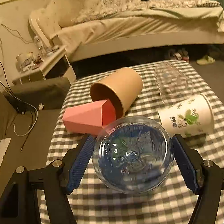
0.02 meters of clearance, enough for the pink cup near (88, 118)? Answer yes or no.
No
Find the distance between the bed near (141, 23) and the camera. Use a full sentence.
Seen from the camera, the bed near (141, 23) lies at a depth of 112.1 centimeters.
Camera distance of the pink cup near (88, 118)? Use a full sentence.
The camera sees the pink cup near (88, 118) at a depth of 22.9 centimeters.
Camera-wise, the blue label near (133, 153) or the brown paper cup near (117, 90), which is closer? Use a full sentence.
The blue label near (133, 153) and the brown paper cup near (117, 90) differ in depth, and the closer of them is the blue label.
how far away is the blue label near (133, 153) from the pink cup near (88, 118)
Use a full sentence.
As the crow flies, the pink cup near (88, 118) to the blue label near (133, 153) is 14.4 centimeters.
